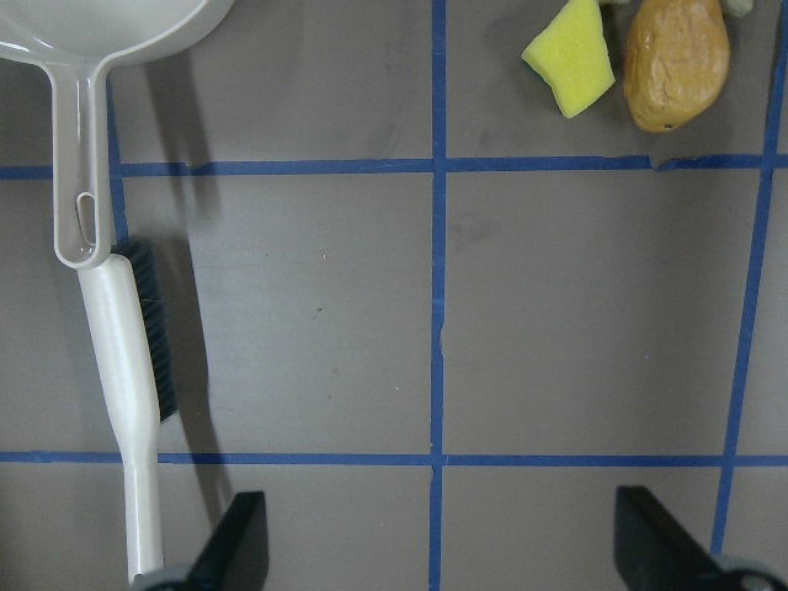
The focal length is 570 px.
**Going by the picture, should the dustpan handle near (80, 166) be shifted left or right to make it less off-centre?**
right

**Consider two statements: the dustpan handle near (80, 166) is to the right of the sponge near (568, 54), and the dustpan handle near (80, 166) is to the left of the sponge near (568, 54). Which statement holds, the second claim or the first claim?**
the second claim

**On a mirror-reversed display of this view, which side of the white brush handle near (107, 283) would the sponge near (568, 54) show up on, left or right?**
left

